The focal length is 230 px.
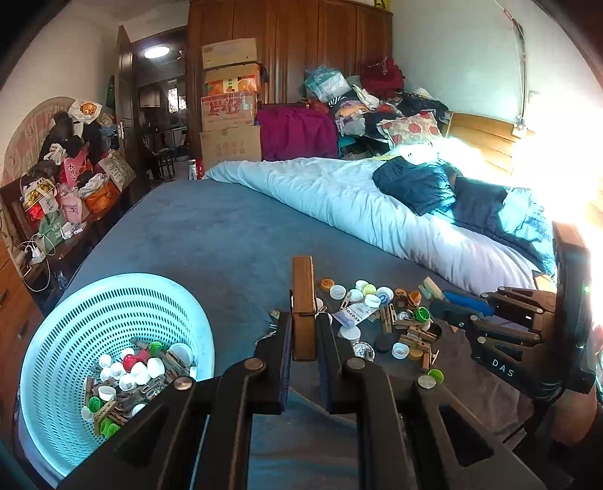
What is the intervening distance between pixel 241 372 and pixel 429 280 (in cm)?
19.8

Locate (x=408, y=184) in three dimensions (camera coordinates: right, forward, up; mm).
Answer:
(340, 651, 233)

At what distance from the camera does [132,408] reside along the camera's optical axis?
0.662 feet

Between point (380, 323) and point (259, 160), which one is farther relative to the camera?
point (259, 160)

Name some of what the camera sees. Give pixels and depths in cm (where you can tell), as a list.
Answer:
- light blue basket (75, 301)
- wooden clothespin (303, 297): 12.3 cm

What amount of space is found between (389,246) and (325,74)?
156.2 centimetres

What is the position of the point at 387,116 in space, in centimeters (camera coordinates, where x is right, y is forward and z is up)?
(58.9, 128.8, 97.2)

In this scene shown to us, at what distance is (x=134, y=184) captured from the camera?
183.1 cm

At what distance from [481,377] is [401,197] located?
1.827 feet

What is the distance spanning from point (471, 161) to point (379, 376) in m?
1.159

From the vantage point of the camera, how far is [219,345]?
345 millimetres

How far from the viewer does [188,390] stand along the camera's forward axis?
6.1 centimetres

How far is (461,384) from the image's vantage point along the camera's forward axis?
10.83 inches

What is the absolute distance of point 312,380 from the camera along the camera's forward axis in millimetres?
305

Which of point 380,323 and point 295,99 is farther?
point 295,99

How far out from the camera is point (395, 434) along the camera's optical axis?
0.043 metres

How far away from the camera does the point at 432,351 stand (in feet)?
1.123

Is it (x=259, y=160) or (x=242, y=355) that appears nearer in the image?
(x=242, y=355)
